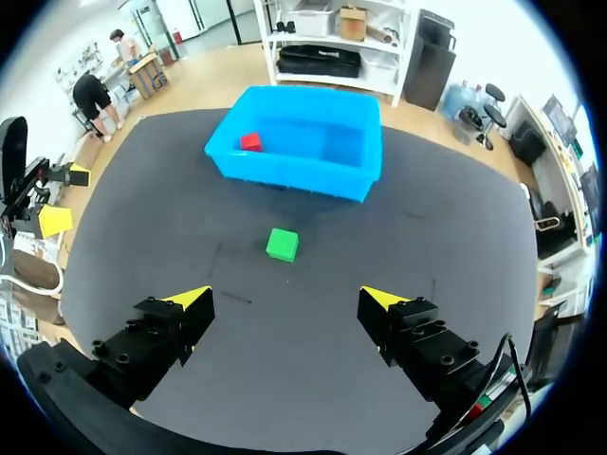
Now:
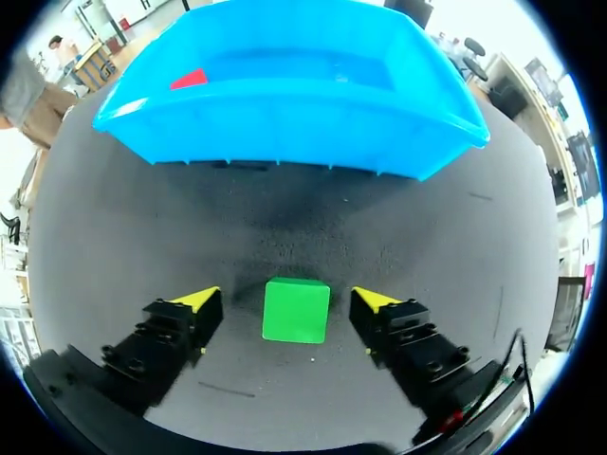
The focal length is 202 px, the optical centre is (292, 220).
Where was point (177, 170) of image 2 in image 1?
[239, 183]
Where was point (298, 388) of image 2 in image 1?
[276, 299]
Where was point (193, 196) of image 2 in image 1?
[246, 197]
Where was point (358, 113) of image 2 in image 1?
[314, 169]
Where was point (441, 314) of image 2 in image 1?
[367, 277]
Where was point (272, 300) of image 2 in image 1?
[273, 236]
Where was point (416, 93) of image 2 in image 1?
[367, 154]
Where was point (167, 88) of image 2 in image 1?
[237, 137]
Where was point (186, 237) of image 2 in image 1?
[239, 214]
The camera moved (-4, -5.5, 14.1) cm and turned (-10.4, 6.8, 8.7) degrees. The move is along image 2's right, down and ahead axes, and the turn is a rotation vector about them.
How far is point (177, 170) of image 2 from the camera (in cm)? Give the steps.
In image 1: (239, 183)
Lens distortion: too large to triangulate
Depth by eye: about 13.2 cm
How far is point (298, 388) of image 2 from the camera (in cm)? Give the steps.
In image 1: (276, 299)
Lens distortion: too large to triangulate
Depth by eye: about 10.0 cm
